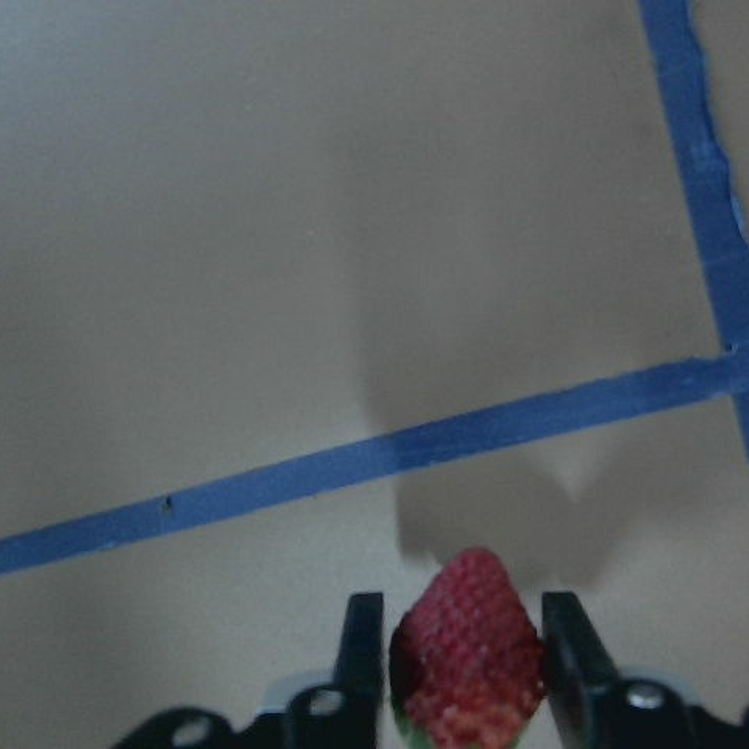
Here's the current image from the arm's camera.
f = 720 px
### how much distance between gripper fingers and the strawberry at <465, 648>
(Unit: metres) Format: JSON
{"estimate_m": 0.026}

